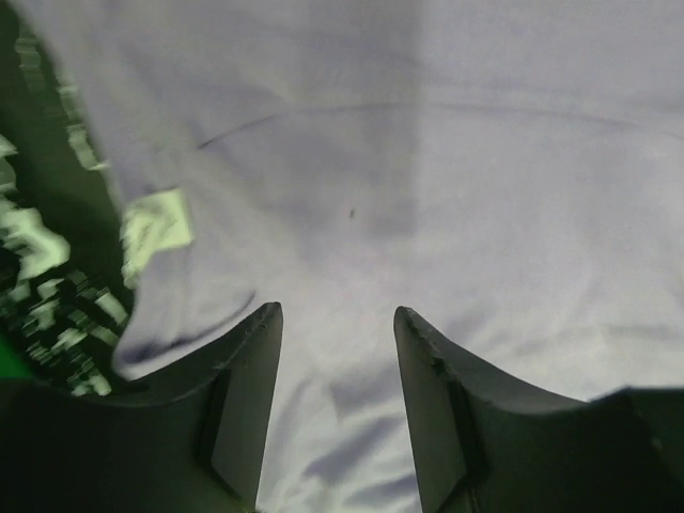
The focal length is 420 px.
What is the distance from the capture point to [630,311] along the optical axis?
0.197m

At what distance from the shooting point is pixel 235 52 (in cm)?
14.8

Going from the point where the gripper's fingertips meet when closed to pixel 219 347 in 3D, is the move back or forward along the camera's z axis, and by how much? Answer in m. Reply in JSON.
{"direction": "back", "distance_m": 0.050}

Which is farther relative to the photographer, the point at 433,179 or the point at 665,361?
the point at 665,361

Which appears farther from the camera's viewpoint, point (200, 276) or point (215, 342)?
point (200, 276)

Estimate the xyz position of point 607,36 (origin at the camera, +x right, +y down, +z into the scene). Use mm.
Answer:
(89, -75, 139)

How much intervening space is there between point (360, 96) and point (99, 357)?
203 mm

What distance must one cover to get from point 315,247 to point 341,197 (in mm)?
27

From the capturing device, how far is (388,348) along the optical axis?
8.64 inches

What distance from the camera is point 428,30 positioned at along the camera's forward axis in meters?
0.141

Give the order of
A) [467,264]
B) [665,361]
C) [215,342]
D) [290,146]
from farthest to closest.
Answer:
1. [665,361]
2. [467,264]
3. [290,146]
4. [215,342]

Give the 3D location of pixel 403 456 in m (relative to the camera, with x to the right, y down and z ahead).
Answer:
(0.039, 0.128, 0.269)

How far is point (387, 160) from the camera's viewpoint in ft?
0.545

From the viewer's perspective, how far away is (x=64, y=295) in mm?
213

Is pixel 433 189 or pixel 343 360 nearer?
pixel 433 189

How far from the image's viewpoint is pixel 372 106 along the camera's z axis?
0.510ft

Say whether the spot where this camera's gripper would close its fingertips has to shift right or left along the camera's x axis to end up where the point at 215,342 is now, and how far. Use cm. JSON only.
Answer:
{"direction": "left", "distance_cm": 3.0}

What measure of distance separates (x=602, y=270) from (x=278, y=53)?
0.542 feet

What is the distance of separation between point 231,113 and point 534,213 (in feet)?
0.426

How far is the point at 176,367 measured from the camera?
0.087m

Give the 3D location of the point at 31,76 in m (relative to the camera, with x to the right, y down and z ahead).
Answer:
(-0.119, -0.070, 0.157)

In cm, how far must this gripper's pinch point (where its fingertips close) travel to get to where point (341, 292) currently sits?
5.2

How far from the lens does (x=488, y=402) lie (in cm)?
6.5

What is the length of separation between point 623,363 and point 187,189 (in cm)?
23.2

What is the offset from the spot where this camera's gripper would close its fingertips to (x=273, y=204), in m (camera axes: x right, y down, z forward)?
(-0.028, -0.043, 0.030)

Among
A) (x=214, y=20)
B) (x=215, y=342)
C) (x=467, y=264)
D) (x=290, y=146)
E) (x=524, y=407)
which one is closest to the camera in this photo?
(x=524, y=407)

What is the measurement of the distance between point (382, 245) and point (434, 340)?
0.084 metres
